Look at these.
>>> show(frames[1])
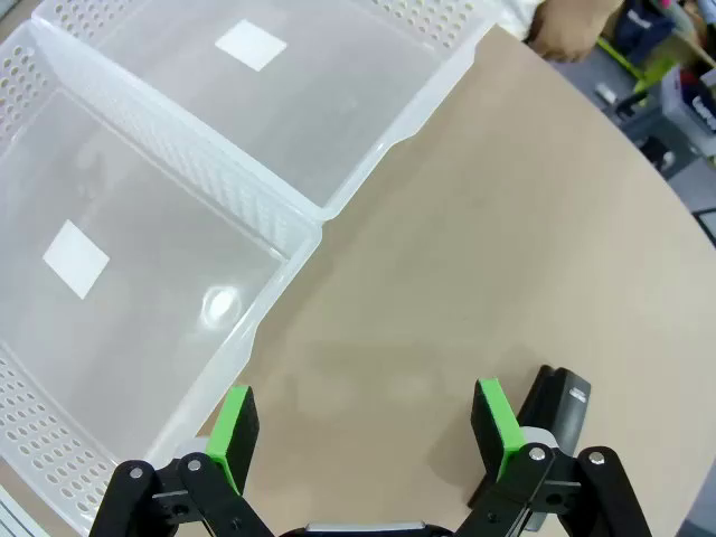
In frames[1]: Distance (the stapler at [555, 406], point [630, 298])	5.5 inches
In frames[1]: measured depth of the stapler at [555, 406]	9.2 inches
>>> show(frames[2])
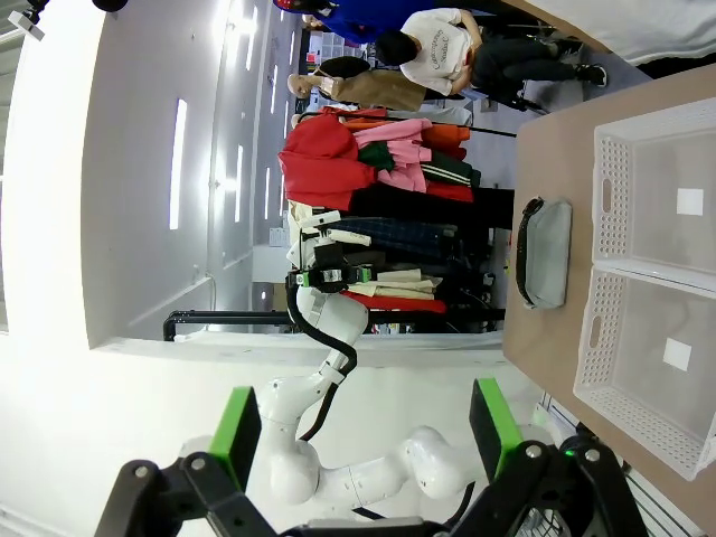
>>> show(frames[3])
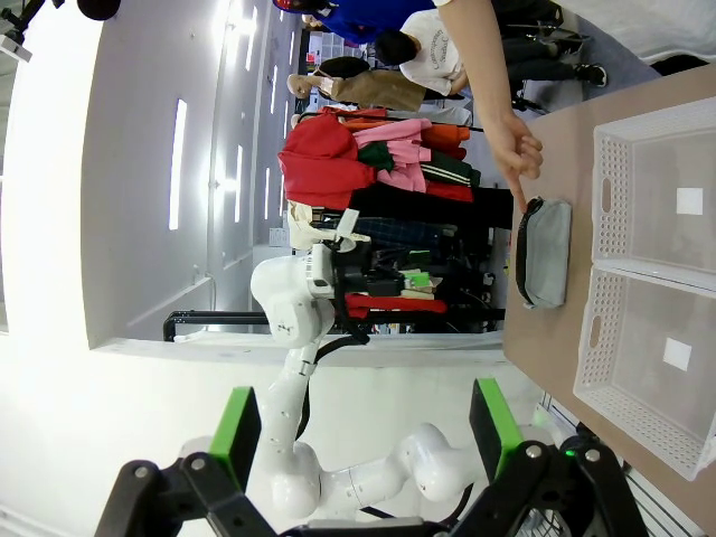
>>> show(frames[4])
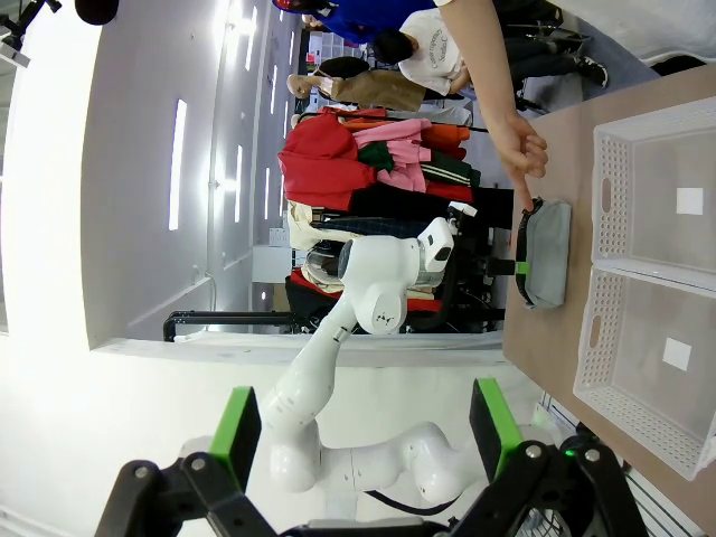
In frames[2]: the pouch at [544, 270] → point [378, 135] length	48.2 inches
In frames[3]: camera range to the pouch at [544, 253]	29.3 inches
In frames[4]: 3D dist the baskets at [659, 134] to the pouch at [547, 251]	13.3 inches
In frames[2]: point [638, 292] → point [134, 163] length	100.6 inches
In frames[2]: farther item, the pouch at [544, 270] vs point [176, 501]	the pouch at [544, 270]
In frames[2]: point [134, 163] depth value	85.8 inches
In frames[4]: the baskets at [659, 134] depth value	17.4 inches
